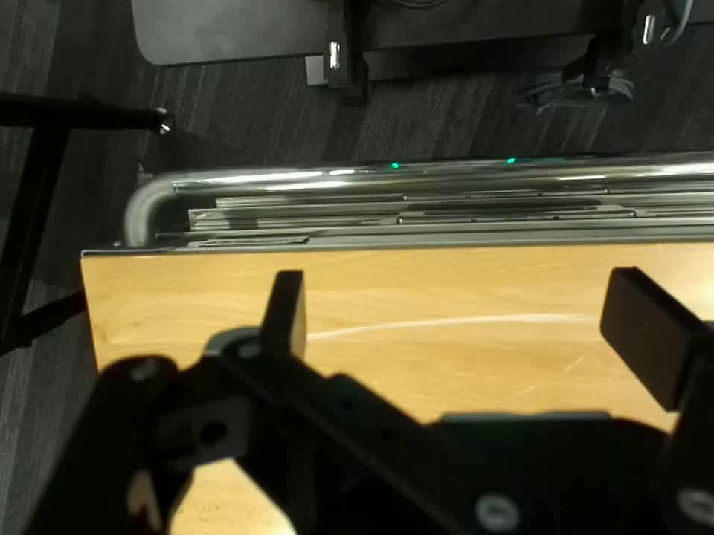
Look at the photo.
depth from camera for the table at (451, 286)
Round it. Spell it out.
forty-two centimetres
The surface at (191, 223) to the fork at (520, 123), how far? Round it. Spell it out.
not in this picture
